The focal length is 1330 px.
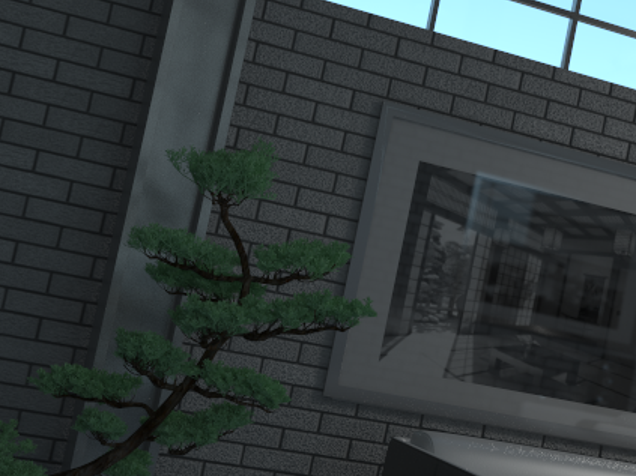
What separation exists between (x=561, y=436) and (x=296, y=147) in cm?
139

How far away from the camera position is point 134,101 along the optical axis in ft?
14.1

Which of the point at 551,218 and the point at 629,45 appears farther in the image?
the point at 629,45

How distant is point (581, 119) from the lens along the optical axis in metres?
4.72

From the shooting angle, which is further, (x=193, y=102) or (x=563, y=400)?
(x=563, y=400)

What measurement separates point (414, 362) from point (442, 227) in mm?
472

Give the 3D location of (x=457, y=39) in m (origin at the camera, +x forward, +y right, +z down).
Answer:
(4.59, 0.48, -0.69)

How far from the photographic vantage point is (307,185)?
445cm

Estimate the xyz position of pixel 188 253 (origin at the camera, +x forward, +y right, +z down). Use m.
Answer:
(3.05, -0.29, 0.03)

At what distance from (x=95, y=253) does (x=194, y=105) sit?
57 centimetres

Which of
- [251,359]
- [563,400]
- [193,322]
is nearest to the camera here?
[193,322]

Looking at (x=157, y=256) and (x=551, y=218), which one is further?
(x=551, y=218)

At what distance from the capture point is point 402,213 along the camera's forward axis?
4.52 meters

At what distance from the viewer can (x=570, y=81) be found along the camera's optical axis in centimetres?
471

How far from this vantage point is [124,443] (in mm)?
3292

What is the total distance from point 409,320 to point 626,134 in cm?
107

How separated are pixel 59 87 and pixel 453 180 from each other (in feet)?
4.37

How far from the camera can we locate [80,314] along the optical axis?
14.0 feet

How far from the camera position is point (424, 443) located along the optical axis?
3858mm

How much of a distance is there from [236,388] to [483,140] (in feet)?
5.79

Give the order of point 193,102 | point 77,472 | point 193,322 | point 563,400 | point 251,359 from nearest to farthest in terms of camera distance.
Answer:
point 193,322 < point 77,472 < point 193,102 < point 251,359 < point 563,400

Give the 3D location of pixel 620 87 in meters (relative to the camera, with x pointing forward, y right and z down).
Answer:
(4.76, 1.10, -0.55)

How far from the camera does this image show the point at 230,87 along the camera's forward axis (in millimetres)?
4069
